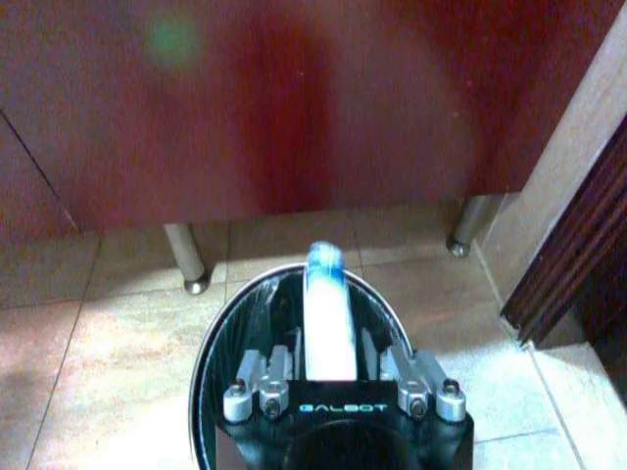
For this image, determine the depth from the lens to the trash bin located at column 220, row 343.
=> Estimated at 11.5 inches.
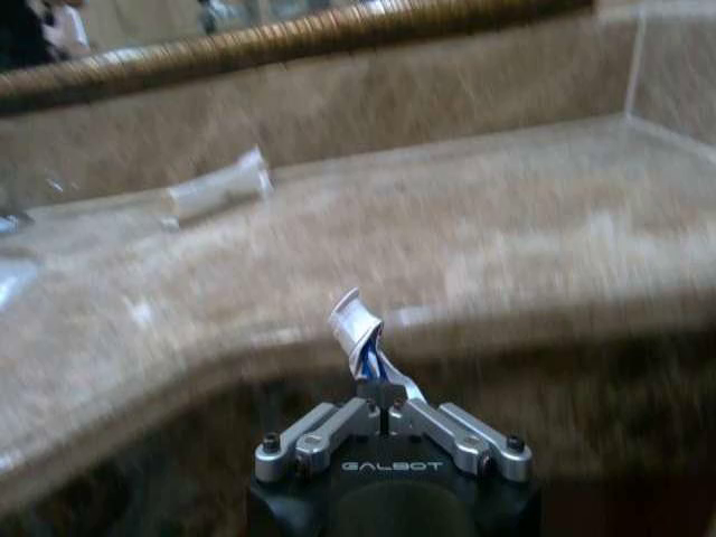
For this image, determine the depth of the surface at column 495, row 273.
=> Estimated at 12.1 inches.
